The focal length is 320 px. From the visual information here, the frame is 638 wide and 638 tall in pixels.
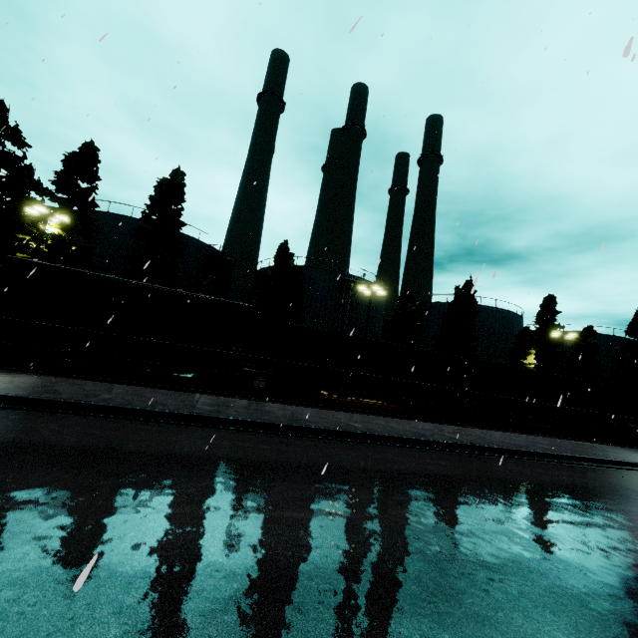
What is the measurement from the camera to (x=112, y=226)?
95.8 feet

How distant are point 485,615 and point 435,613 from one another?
0.57 m

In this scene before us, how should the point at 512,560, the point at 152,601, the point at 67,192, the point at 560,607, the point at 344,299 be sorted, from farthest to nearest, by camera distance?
the point at 344,299, the point at 67,192, the point at 512,560, the point at 560,607, the point at 152,601

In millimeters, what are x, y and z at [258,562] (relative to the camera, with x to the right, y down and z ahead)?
(-667, 2697, 3529)

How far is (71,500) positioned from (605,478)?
611 inches

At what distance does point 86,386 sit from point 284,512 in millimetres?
11102

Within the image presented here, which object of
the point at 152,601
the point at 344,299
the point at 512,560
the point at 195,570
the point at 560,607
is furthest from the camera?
the point at 344,299

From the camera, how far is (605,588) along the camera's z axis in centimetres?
411

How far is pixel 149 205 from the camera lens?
25.8 metres

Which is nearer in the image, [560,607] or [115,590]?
[115,590]

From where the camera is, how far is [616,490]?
9.70 m

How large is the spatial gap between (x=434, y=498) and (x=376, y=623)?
4.08 m

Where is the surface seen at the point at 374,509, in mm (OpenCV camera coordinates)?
(946, 3263, 5453)

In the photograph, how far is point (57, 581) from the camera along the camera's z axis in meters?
2.82

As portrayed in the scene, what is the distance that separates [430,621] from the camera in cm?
304

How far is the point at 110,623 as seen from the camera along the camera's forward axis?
2.49 metres

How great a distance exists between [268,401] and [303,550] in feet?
44.5

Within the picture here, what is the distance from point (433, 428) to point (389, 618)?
14105 millimetres

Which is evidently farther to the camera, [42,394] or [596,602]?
[42,394]

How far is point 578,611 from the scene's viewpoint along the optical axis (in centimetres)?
355

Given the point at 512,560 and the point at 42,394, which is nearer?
the point at 512,560

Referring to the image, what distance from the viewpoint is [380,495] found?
6.16 m

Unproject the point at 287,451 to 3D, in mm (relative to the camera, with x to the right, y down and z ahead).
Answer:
(-822, 3458, 8352)
